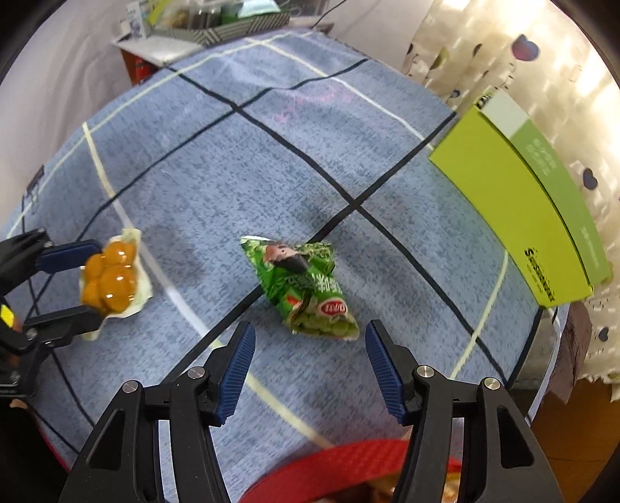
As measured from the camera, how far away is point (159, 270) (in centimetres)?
15.5

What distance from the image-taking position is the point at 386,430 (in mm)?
145

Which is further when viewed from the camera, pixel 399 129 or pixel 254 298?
pixel 399 129

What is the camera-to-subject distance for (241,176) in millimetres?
189

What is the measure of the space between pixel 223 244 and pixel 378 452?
187 millimetres

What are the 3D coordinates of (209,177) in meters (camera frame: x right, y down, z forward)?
(-0.086, -0.074, 0.184)

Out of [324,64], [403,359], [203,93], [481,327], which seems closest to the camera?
[403,359]

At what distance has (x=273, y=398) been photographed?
14.4 cm

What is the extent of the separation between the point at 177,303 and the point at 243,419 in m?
0.10

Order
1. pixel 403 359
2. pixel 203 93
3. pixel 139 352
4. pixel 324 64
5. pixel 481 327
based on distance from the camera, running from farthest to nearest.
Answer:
pixel 324 64
pixel 203 93
pixel 481 327
pixel 139 352
pixel 403 359

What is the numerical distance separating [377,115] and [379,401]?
29.9cm

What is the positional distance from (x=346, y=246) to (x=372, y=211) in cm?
4.3

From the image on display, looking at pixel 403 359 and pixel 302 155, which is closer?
pixel 403 359

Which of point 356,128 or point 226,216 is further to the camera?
point 356,128

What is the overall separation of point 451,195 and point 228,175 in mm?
230

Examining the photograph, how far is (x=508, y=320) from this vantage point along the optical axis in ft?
0.63

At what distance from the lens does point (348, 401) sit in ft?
0.49

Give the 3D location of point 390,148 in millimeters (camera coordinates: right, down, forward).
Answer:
(88, -124, 225)

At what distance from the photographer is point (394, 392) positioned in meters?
0.07

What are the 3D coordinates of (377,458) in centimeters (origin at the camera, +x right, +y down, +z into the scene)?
(4.4, 12.7, 11.1)

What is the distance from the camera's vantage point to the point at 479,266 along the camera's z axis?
0.20 metres

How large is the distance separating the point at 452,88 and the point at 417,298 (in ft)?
1.62

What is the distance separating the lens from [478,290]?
0.636ft
